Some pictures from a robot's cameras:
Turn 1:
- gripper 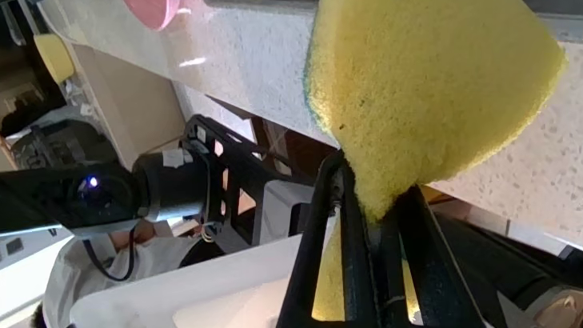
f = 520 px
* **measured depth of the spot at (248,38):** 0.4m.
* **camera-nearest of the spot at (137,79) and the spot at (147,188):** The spot at (147,188).
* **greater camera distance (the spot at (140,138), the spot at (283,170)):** The spot at (140,138).
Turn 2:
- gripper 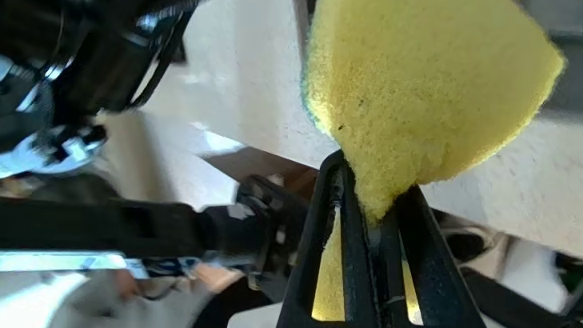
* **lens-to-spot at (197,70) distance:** 0.8m.
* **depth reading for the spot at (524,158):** 0.4m.
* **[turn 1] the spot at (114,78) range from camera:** 1.3m.
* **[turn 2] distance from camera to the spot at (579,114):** 0.3m.
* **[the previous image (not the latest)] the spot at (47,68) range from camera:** 1.4m.
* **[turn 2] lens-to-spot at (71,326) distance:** 1.2m.
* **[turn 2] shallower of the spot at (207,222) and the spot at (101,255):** The spot at (101,255).
